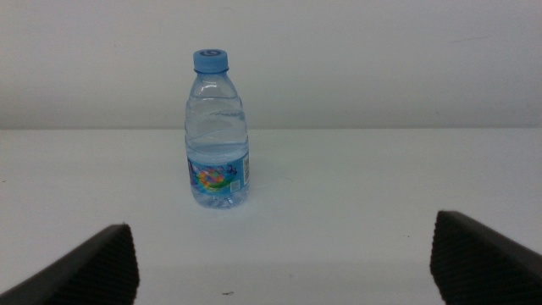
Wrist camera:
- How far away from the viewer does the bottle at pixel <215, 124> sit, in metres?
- 0.36 m
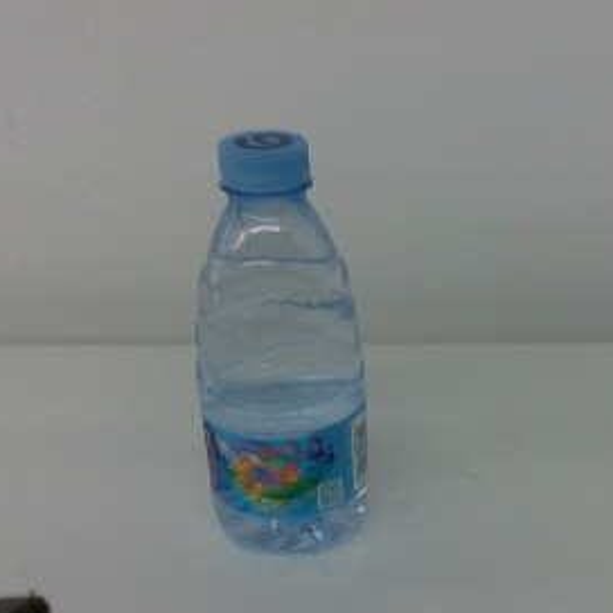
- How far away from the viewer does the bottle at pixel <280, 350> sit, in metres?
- 0.37 m
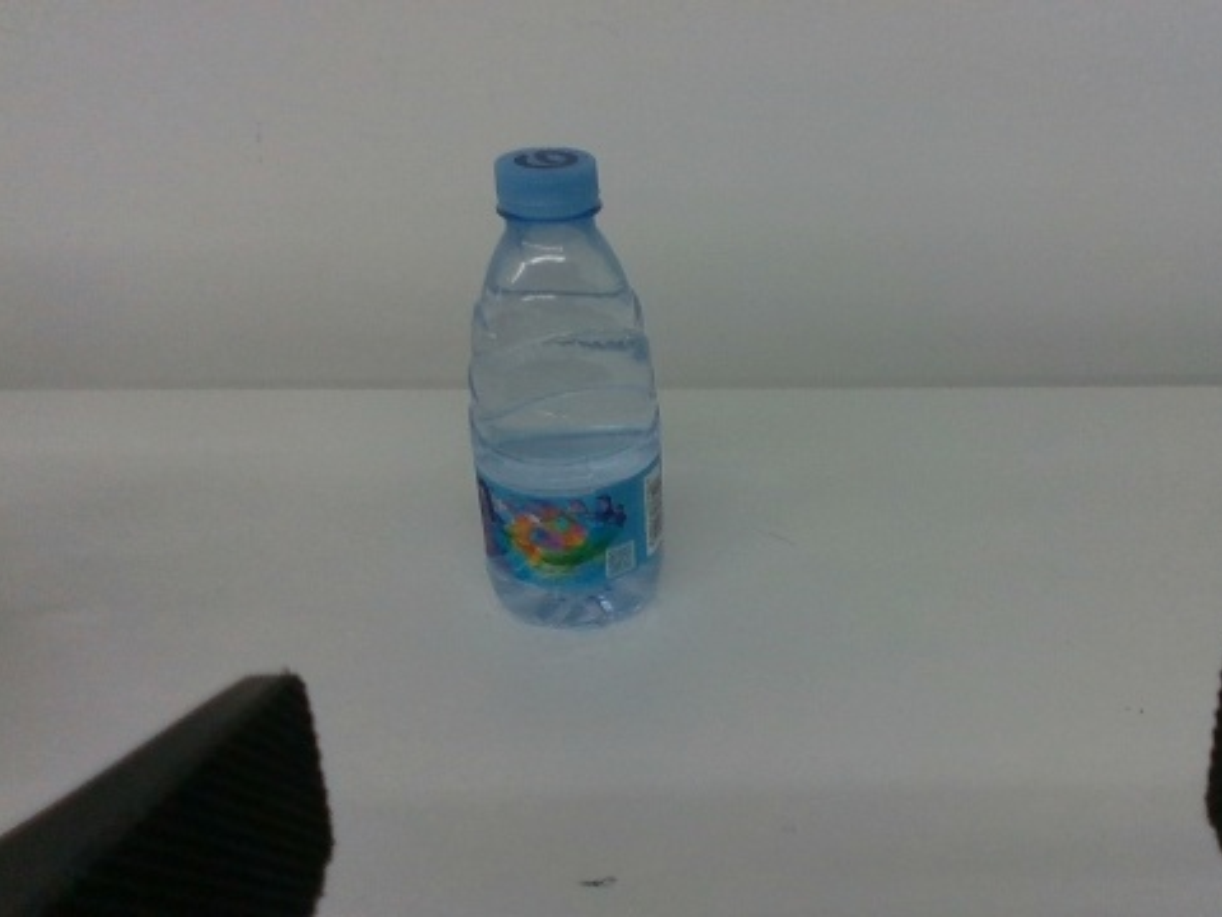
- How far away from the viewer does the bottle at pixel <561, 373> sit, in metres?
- 0.36 m
